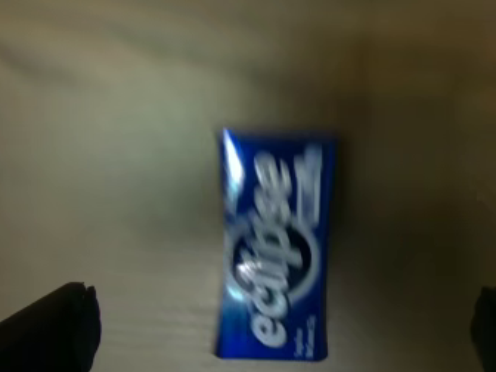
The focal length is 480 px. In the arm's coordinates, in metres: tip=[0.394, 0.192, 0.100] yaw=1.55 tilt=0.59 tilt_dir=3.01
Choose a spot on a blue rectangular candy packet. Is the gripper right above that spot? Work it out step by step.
Blue rectangular candy packet: pixel (275, 166)
Where the gripper would land: (297, 208)
Gap right in the picture: about -0.008 m
Gap up in the picture: about 0.018 m
Picture right, in the arm's axes = (cos(yaw), sin(yaw)) = (cos(1.55), sin(1.55)) = (0.021, 1.000)
Picture up, in the arm's axes = (-sin(yaw), cos(yaw)) = (-1.000, 0.021)
Move = gap right * picture right + gap up * picture up = -0.008 * (0.021, 1.000) + 0.018 * (-1.000, 0.021) = (-0.018, -0.008) m
Target = tip + move = (0.394, 0.192) + (-0.018, -0.008) = (0.376, 0.184) m
Distance to move = sqrt((-0.018)^2 + (-0.008)^2) = 0.01970 m
Lined up (within 0.02 m)? 0.01970 < 0.02, so yes
